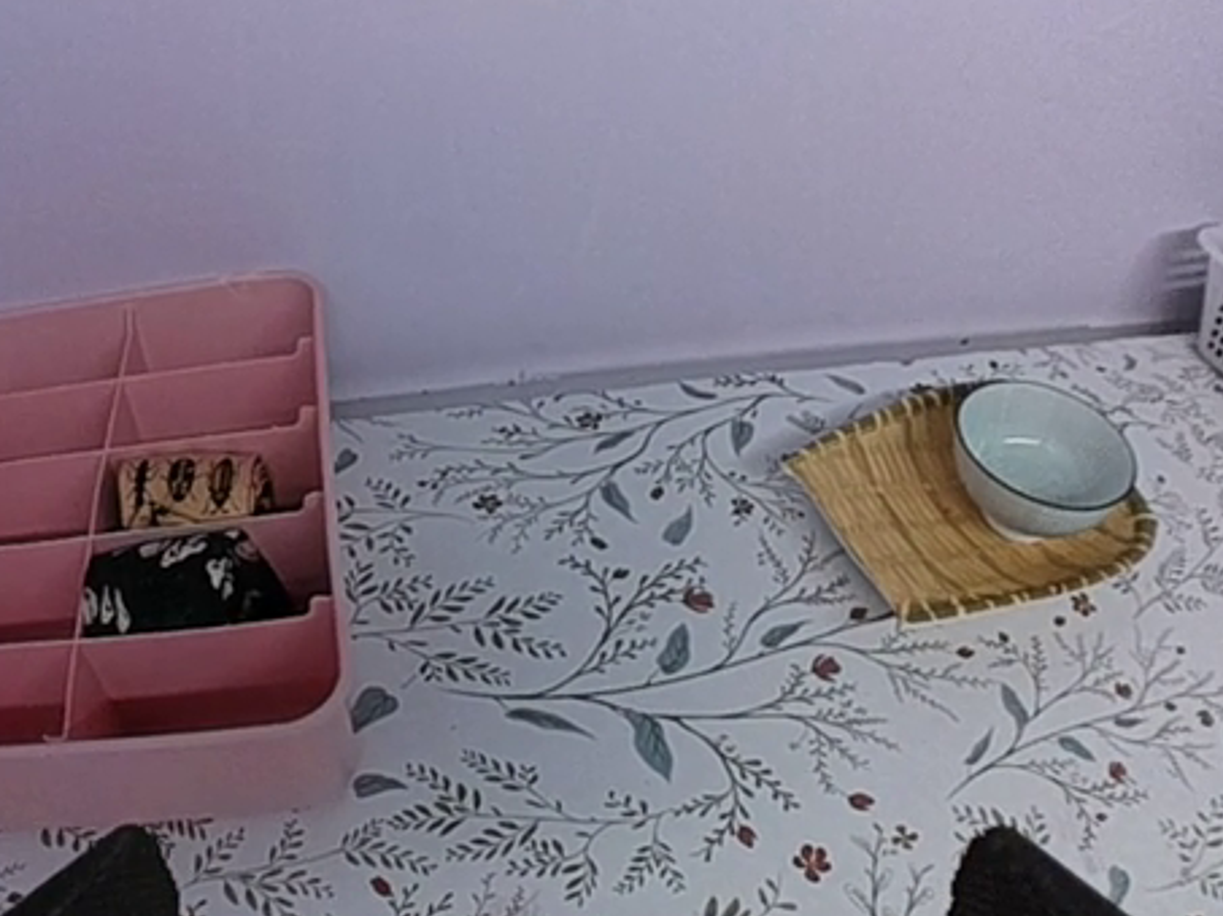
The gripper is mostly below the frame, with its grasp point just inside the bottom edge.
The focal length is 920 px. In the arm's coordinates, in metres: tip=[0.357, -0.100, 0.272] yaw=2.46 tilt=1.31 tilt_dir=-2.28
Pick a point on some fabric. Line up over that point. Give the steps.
Fabric: pixel (203, 579)
Spot straight below the gripper: below the picture
Offset right in the picture: about -0.137 m
Offset up in the picture: about 0.196 m
Picture right, in the arm's axes = (cos(yaw), sin(yaw)) = (cos(2.46), sin(2.46)) = (-0.777, 0.630)
Picture up, in the arm's axes = (-sin(yaw), cos(yaw)) = (-0.630, -0.777)
Move = offset right * picture right + offset up * picture up = -0.137 * (-0.777, 0.630) + 0.196 * (-0.630, -0.777) = (-0.017, -0.239) m
New position = tip + move = (0.357, -0.100) + (-0.017, -0.239) = (0.340, -0.339) m
Length of the move = sqrt((-0.017)^2 + (-0.239)^2) = 0.240 m
Lined up before the move (within 0.02 m)? 0.240 >= 0.02, so no
